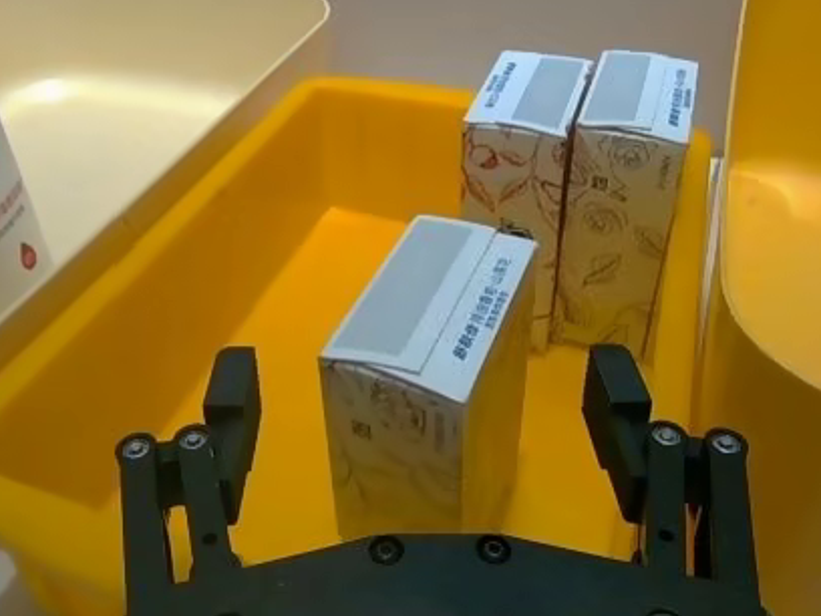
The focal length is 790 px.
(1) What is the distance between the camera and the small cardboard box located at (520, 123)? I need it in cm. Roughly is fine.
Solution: The estimated depth of the small cardboard box located at (520, 123) from the camera is 26cm.
